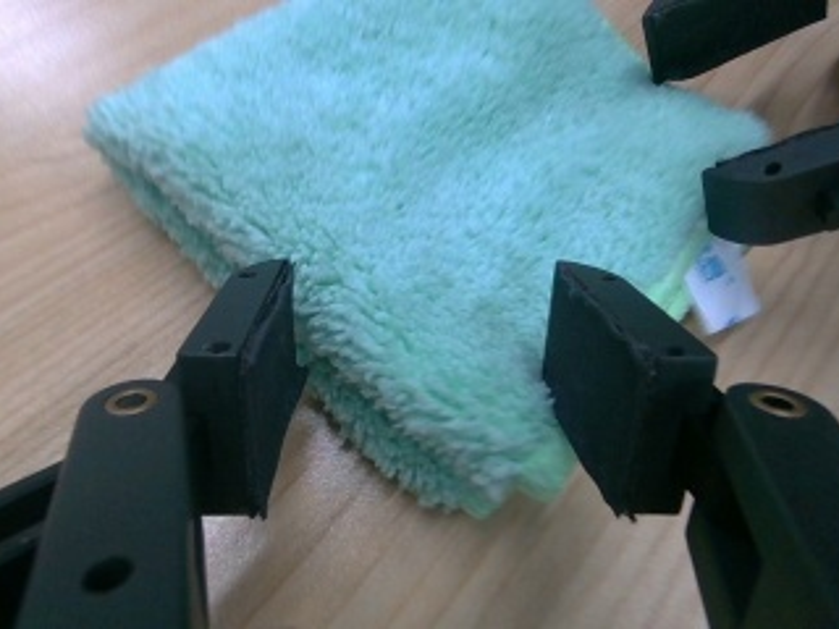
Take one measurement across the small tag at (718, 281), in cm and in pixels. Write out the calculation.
Physical size ≈ 1.9 cm
Opposite edges: (707, 246), (732, 323)
Size in pixels = √((732 - 707)² + (323 - 246)²) = 81 px
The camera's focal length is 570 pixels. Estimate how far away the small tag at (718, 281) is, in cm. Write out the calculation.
Depth = focal length · physical size / size in pixels = 570 · 1.9 / 81 = 13.4 cm
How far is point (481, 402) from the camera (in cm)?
9.3
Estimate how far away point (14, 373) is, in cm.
11.9
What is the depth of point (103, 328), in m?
0.125
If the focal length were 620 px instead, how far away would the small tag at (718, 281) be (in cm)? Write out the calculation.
Depth = focal length · physical size / size in pixels = 620 · 1.9 / 81 = 14.5 cm
